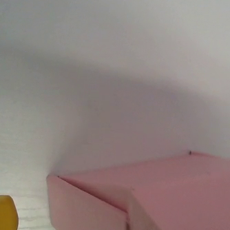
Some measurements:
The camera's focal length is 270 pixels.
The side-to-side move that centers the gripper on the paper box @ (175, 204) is 0.9 cm to the right.
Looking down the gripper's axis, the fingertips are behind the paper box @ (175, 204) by 2.8 cm.
